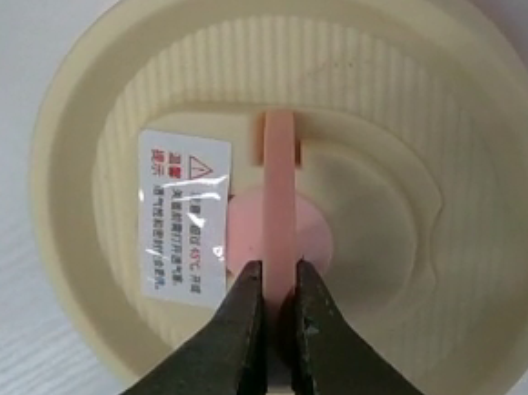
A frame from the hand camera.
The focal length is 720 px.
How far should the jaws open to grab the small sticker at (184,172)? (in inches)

0.7 in

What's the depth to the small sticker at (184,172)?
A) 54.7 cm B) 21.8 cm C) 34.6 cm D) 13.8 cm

D

